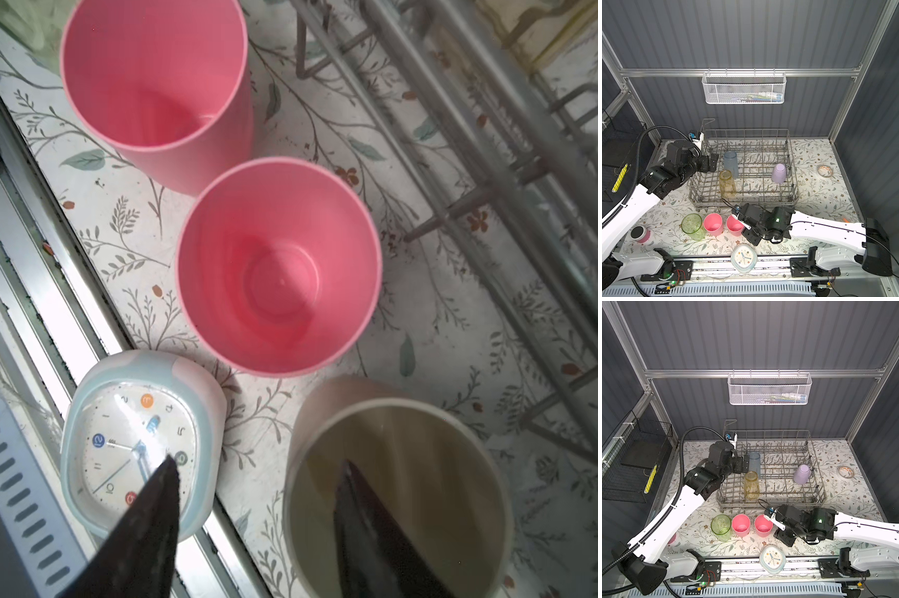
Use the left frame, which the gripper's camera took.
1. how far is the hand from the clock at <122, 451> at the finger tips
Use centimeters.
14.8
